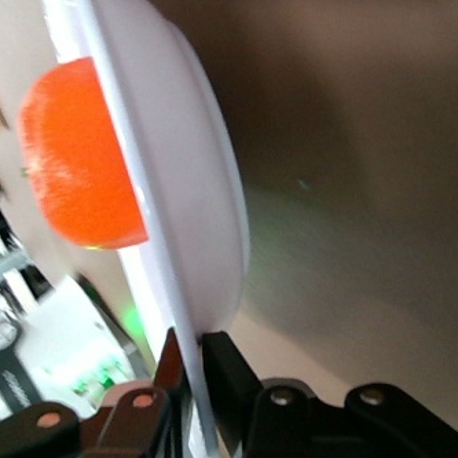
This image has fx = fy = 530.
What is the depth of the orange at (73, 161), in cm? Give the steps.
Real size: about 5.7 cm
Edge pixels: (46, 73), (101, 248)
Size in pixels = sqrt((101 - 46)^2 + (248 - 73)^2) = 183 px
Depth = focal length * real size / size in pixels = 530 * 5.7 / 183 = 16.5 cm
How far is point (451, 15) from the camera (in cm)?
12.0
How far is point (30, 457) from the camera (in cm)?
10.0
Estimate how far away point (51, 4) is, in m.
0.230
